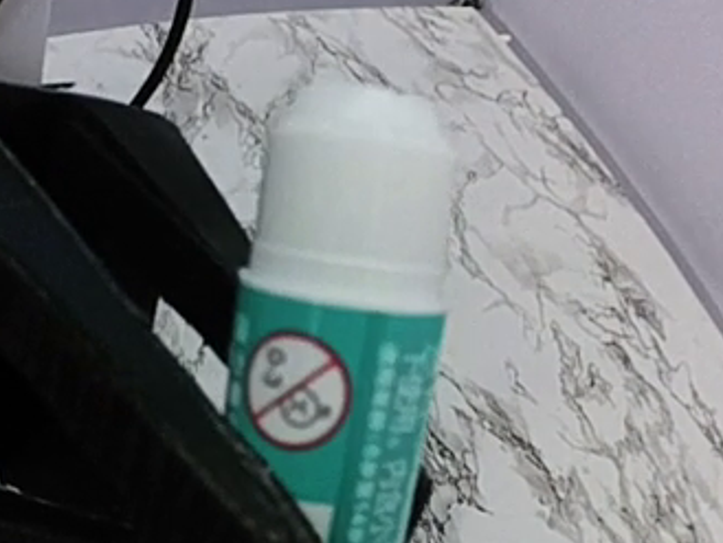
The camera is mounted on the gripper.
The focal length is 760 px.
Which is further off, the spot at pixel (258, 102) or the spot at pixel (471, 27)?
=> The spot at pixel (471, 27)
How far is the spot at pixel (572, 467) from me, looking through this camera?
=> Roughly 469 mm
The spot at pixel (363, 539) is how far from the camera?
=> Roughly 65 mm
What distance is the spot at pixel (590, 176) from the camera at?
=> Roughly 666 mm
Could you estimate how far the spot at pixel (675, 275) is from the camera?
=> Roughly 612 mm
